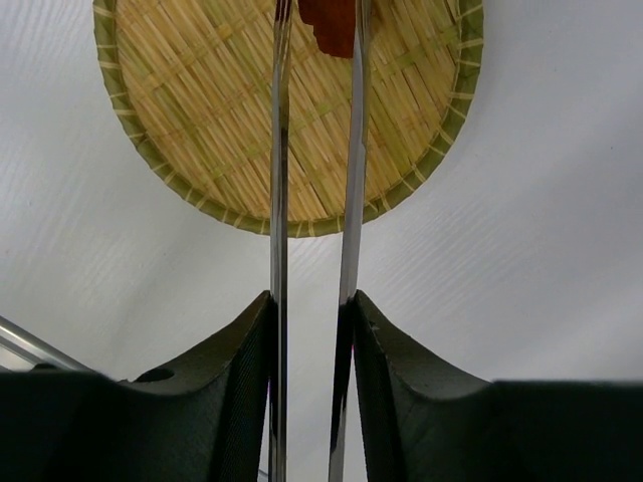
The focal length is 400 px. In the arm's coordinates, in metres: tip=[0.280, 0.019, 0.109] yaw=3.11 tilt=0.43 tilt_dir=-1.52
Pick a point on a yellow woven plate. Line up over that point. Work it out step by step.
Yellow woven plate: pixel (186, 64)
Spot straight below the gripper: (318, 221)
Offset right in the image ~ -0.067 m
Offset up in the image ~ 0.079 m
Image right, in the arm's axes = (cos(yaw), sin(yaw)) = (cos(3.11), sin(3.11)) = (-1.000, 0.032)
Image up, in the arm's axes = (-sin(yaw), cos(yaw)) = (-0.032, -1.000)
Move = offset right * image right + offset up * image up = -0.067 * (-1.000, 0.032) + 0.079 * (-0.032, -1.000) = (0.064, -0.081) m
New position = tip + move = (0.280, 0.019) + (0.064, -0.081) = (0.344, -0.062) m
Length of the move = sqrt(0.064**2 + (-0.081)**2) = 0.103 m
Lined up to begin with (within 0.02 m)? 0.103 >= 0.02, so no
